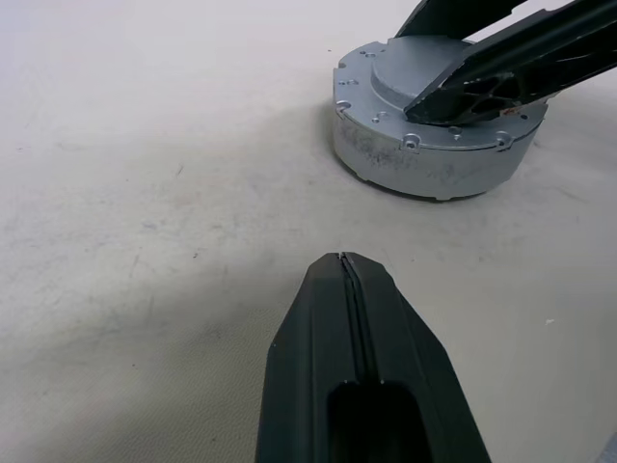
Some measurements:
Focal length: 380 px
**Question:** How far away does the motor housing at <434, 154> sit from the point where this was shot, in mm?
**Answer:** around 148mm

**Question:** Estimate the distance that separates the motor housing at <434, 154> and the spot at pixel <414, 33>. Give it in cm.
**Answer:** around 8.2cm

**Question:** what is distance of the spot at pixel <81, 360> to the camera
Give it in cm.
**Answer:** around 11.1cm

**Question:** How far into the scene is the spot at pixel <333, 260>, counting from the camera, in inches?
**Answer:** around 3.6in

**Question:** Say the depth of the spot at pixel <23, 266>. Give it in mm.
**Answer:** around 135mm

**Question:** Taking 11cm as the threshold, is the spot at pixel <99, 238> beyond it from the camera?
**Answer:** yes

